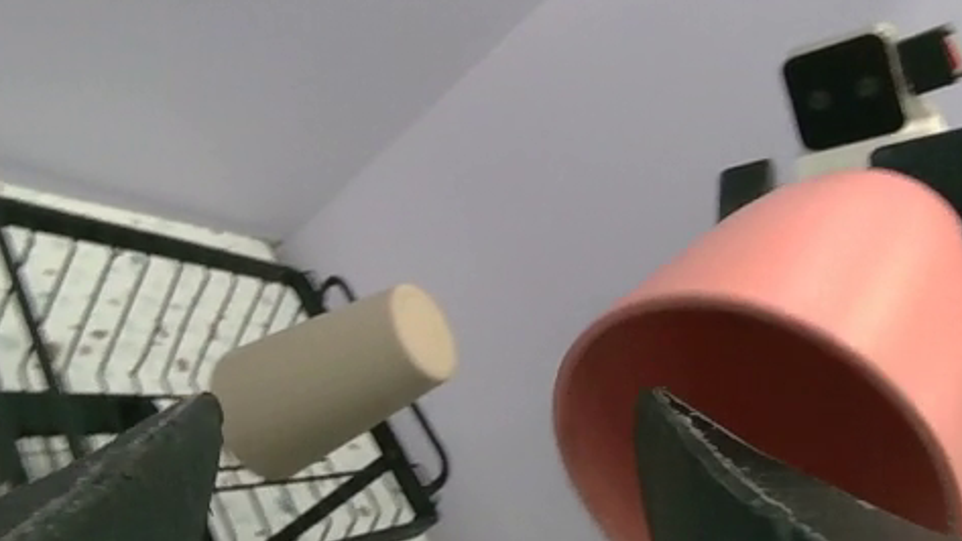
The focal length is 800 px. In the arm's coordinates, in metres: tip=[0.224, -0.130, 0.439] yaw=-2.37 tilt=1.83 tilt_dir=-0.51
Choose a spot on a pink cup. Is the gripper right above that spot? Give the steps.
Pink cup: at (818, 324)
Going straight down, the gripper lands: below the image
Gap right in the image ≈ 0.029 m
Gap up in the image ≈ -0.009 m (measured parallel to the ground, though from here the point appears above the landing spot)
Image right, in the arm's axes = (cos(yaw), sin(yaw)) = (cos(-2.37), sin(-2.37)) = (-0.717, -0.697)
Image up, in the arm's axes = (-sin(yaw), cos(yaw)) = (0.697, -0.717)
Move = gap right × image right + gap up × image up = 0.029 × (-0.717, -0.697) + (-0.009) × (0.697, -0.717) = (-0.027, -0.014) m
New position = tip + move = (0.224, -0.130) + (-0.027, -0.014) = (0.197, -0.144) m
Distance to move = √((-0.027)² + (-0.014)²) = 0.030 m
Lined up (within 0.02 m)? 0.030 ≥ 0.02, so no
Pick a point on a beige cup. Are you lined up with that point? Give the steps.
Beige cup: at (299, 391)
Going straight down, the gripper lands: below the image
Gap right in the image ≈ 0.064 m
Gap up in the image ≈ 0.246 m
Image right, in the arm's axes = (cos(yaw), sin(yaw)) = (cos(-2.37), sin(-2.37)) = (-0.717, -0.697)
Image up, in the arm's axes = (-sin(yaw), cos(yaw)) = (0.697, -0.717)
Move = gap right × image right + gap up × image up = 0.064 × (-0.717, -0.697) + 0.246 × (0.697, -0.717) = (0.126, -0.221) m
New position = tip + move = (0.224, -0.130) + (0.126, -0.221) = (0.350, -0.351) m
Distance to move = √(0.126² + (-0.221)²) = 0.254 m
Lined up (within 0.02 m)? 0.254 ≥ 0.02, so no
